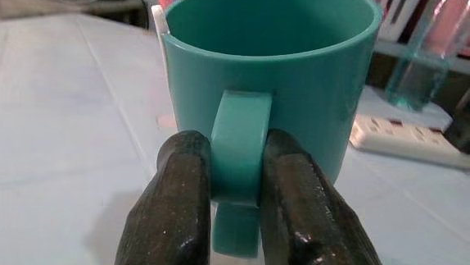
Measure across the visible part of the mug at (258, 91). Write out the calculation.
True span ≈ 7.4 cm
Endpoints: (173, 108), (366, 71)
Apparent span = √((366 - 173)² + (108 - 71)²) = 197 px
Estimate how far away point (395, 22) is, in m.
0.543
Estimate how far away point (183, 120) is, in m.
0.135
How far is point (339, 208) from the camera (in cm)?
6.4
